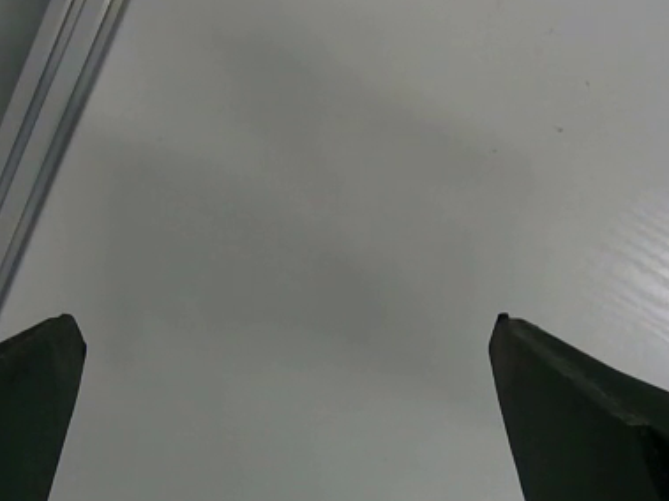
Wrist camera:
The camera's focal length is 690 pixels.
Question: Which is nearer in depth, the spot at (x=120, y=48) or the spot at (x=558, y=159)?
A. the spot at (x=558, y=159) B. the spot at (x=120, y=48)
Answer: A

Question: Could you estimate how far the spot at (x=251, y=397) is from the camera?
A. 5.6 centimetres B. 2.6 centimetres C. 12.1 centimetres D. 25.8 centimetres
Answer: D

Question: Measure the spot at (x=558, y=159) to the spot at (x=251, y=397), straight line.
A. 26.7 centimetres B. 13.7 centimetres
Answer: B

